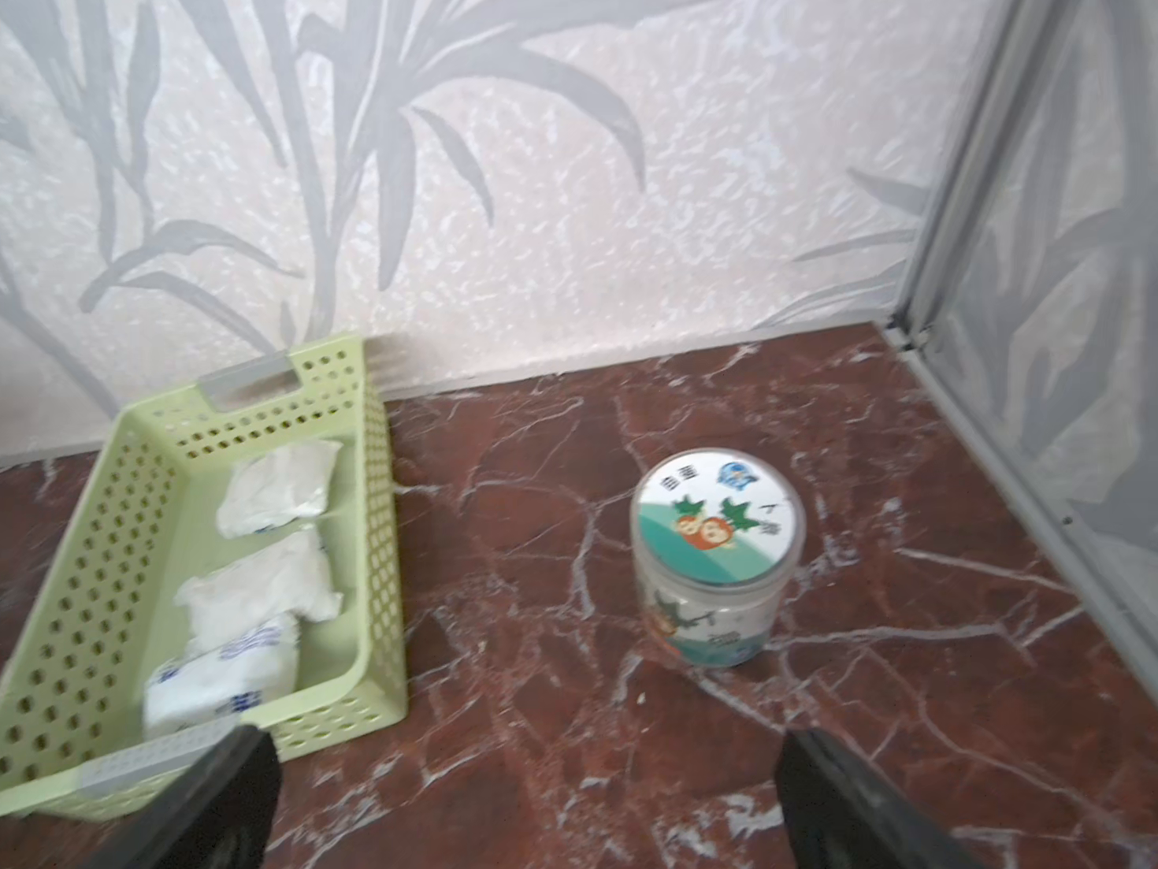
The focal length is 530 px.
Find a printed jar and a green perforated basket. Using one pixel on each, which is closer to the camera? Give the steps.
Printed jar: at (718, 514), depth ≈ 27.3 cm
Green perforated basket: at (157, 475), depth ≈ 46.1 cm
Comparison: 27.3 < 46.1
Closer: printed jar
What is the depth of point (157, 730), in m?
0.31
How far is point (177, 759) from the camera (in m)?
0.25
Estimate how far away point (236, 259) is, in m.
0.47
